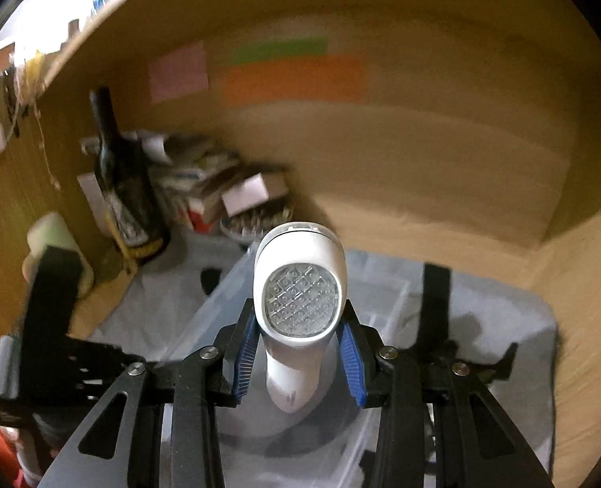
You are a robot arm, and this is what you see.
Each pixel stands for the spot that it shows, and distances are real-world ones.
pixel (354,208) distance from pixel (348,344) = 28 cm
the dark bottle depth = 24 cm
